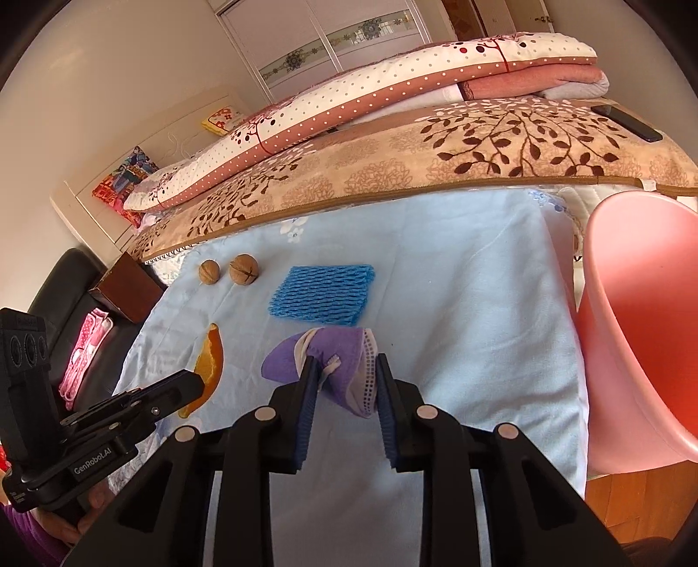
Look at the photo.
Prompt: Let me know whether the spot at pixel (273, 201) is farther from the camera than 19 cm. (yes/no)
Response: Yes.

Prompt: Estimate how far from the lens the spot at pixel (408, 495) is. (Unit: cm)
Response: 10.8

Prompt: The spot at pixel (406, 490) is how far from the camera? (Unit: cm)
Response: 11.1

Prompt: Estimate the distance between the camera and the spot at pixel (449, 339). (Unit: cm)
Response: 15.9

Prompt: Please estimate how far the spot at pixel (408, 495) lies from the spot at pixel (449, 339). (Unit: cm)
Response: 9.7

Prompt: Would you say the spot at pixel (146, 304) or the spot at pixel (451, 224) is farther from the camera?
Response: spot at pixel (146, 304)

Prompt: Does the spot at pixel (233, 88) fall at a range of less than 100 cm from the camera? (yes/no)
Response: No.

